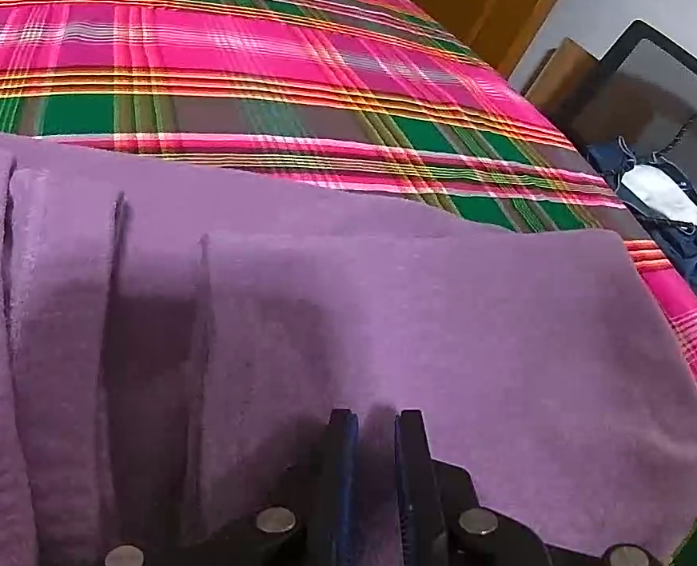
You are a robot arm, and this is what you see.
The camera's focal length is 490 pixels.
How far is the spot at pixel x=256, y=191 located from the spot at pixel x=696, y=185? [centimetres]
84.9cm

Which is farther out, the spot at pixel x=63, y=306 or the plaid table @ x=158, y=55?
the plaid table @ x=158, y=55

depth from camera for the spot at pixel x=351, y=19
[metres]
0.422m

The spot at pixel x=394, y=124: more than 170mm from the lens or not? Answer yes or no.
yes

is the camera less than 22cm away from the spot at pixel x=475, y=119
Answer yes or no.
no

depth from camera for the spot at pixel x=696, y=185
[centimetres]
69.7cm

